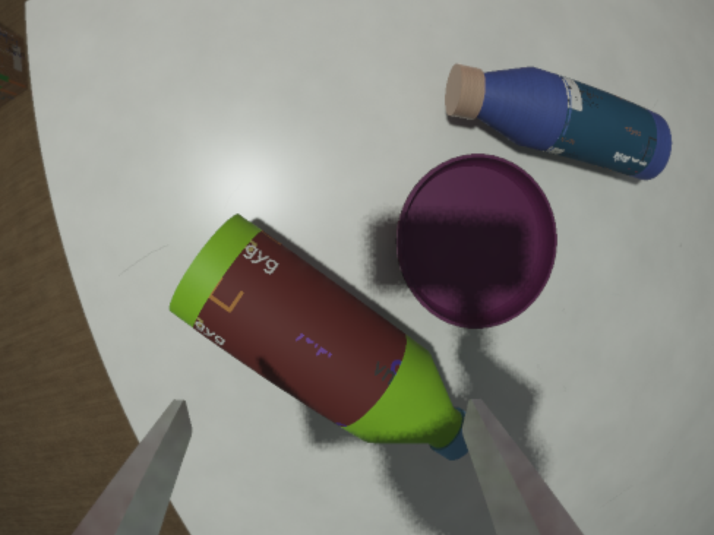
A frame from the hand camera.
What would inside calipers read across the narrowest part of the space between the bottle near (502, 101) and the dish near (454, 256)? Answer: approximately 1.1 cm
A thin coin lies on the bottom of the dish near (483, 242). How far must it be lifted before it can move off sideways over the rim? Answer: approximately 1.3 cm
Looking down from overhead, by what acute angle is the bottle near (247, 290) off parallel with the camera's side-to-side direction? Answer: approximately 37 degrees
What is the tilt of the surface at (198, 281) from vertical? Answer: approximately 89 degrees
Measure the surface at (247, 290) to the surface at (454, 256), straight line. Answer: approximately 12.5 cm
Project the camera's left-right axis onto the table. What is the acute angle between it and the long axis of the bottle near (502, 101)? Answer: approximately 6 degrees
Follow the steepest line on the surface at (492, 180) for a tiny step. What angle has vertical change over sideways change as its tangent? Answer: approximately 1 degree
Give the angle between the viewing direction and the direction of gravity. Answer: approximately 9 degrees
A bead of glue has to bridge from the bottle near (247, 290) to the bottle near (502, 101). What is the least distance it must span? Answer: approximately 11.0 cm
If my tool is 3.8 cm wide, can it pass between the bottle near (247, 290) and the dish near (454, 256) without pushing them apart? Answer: no
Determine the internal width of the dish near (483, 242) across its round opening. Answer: approximately 9.7 cm
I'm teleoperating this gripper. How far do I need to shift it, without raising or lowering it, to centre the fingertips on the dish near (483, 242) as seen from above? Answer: approximately 10.1 cm
